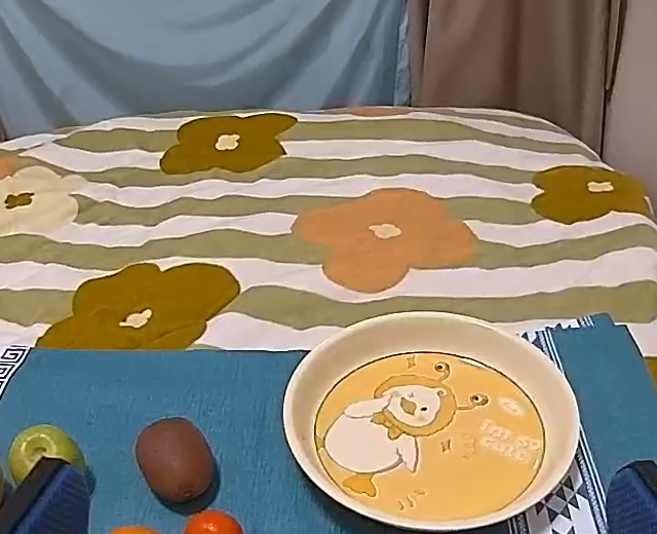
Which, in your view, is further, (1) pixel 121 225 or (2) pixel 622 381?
(1) pixel 121 225

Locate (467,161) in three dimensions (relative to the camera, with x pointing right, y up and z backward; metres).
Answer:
(0.269, 0.206, -1.196)

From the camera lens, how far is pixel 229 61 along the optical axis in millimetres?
1634

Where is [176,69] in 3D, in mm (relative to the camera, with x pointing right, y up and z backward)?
(-417, 542, -1633)

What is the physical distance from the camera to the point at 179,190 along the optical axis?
116.6 cm

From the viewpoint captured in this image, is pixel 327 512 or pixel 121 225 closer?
pixel 327 512

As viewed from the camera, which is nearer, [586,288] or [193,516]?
[193,516]

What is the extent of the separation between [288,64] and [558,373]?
1.397 m

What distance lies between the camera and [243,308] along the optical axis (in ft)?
2.833

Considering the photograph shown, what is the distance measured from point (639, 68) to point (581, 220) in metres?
0.548

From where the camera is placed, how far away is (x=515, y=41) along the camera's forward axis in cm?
150.1

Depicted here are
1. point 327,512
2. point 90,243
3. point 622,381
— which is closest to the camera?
point 327,512

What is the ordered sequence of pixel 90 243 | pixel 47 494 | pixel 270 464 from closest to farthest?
pixel 47 494, pixel 270 464, pixel 90 243

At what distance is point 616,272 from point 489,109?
0.712 meters

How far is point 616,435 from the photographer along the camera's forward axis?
41.3 cm

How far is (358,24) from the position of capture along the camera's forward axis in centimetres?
159.8

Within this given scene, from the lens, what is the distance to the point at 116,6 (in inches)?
60.17

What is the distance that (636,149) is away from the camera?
1326 mm

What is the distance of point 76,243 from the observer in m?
1.031

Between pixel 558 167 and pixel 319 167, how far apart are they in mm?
474

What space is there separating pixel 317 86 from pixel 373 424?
4.563 feet

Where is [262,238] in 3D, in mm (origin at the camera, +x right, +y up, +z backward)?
(-105, 45, -1001)

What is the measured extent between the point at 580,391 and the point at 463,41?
119.4 centimetres
